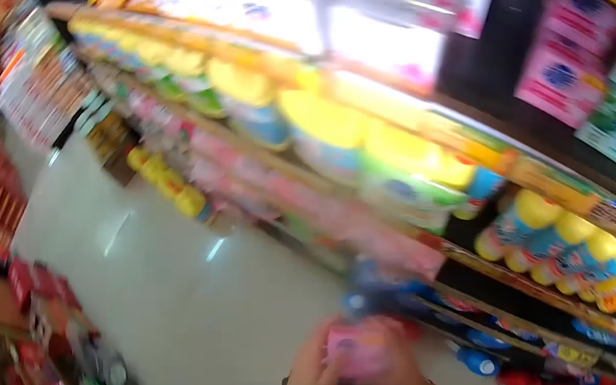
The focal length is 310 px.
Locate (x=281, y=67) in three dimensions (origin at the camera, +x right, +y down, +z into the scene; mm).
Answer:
(-32, -134, 318)

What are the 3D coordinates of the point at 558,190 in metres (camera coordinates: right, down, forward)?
(0.221, 0.000, 0.213)

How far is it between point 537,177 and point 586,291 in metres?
0.372

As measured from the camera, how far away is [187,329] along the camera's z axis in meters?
1.912

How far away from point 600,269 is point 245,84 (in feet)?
1.973

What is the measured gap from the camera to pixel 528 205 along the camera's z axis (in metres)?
0.299

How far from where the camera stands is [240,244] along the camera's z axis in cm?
179.8

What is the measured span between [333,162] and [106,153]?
1.860 metres

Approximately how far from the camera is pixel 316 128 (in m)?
0.431

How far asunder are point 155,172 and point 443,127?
5.938 ft

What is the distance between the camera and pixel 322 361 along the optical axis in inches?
14.46

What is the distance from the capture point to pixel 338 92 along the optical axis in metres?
0.300

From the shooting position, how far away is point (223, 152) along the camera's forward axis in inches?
36.49

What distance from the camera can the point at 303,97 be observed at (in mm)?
403

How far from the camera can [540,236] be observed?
0.316 metres

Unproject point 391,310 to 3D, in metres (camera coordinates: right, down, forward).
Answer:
(0.319, 0.474, 1.155)
